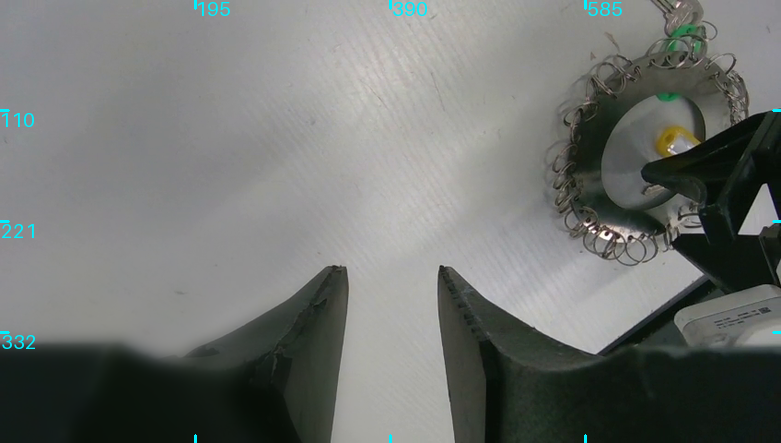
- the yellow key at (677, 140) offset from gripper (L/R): Right by 20.8 cm.
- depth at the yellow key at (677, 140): 29.2 cm.
